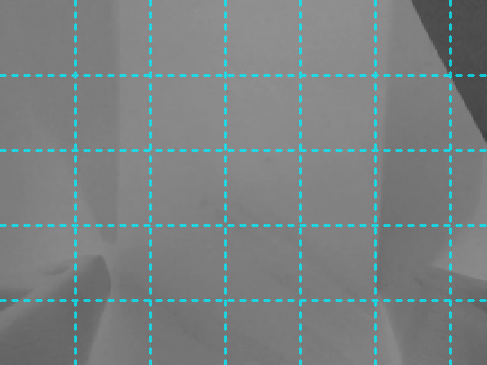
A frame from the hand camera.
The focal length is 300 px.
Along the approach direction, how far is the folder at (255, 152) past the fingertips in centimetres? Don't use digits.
two centimetres
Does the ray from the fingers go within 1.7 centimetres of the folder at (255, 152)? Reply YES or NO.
NO
